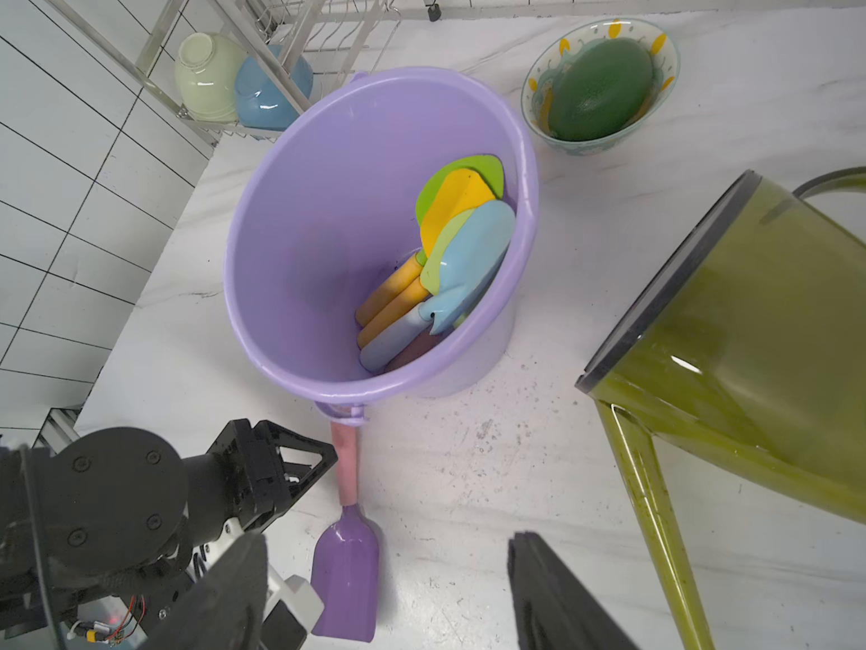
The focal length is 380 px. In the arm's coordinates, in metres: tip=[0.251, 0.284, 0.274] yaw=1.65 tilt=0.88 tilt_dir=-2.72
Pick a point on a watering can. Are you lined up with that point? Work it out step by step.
Watering can: pixel (775, 363)
Spot straight below the gripper: (505, 506)
Error right in the image ≈ 0.157 m
Error up in the image ≈ 0.073 m
Image right, in the arm's axes = (cos(yaw), sin(yaw)) = (cos(1.65), sin(1.65)) = (-0.079, 0.997)
Image up, in the arm's axes = (-sin(yaw), cos(yaw)) = (-0.997, -0.079)
Move = error right × image right + error up × image up = 0.157 × (-0.079, 0.997) + 0.073 × (-0.997, -0.079) = (-0.085, 0.151) m
Target = tip + move = (0.251, 0.284) + (-0.085, 0.151) = (0.166, 0.435) m
Length of the move = √((-0.085)² + 0.151²) = 0.173 m
Lined up (within 0.02 m)? 0.173 ≥ 0.02, so no
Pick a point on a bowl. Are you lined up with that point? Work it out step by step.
Bowl: pixel (598, 88)
Spot straight below the gripper: (505, 506)
Error right in the image ≈ 0.114 m
Error up in the image ≈ 0.306 m
Image right, in the arm's axes = (cos(yaw), sin(yaw)) = (cos(1.65), sin(1.65)) = (-0.079, 0.997)
Image up, in the arm's axes = (-sin(yaw), cos(yaw)) = (-0.997, -0.079)
Move = error right × image right + error up × image up = 0.114 × (-0.079, 0.997) + 0.306 × (-0.997, -0.079) = (-0.314, 0.089) m
Target = tip + move = (0.251, 0.284) + (-0.314, 0.089) = (-0.063, 0.373) m
Length of the move = √((-0.314)² + 0.089²) = 0.326 m
Lined up (within 0.02 m)? 0.326 ≥ 0.02, so no
